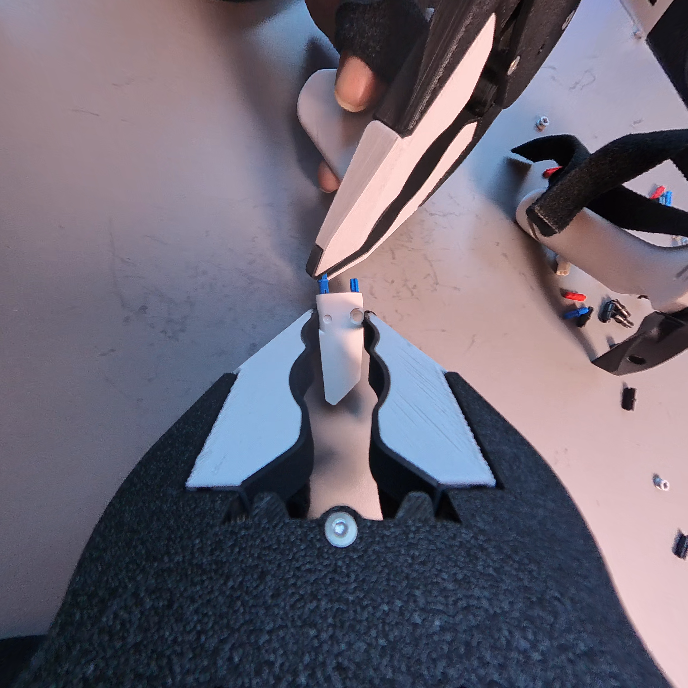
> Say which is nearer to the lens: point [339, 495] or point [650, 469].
point [339, 495]
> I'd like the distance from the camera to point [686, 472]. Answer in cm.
21
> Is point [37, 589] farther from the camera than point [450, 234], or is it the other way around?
point [450, 234]
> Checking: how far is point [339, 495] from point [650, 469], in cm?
22
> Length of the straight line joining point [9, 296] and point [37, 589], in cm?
12
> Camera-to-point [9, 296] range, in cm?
12
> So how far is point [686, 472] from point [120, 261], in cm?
38
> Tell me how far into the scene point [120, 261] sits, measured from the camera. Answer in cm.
14
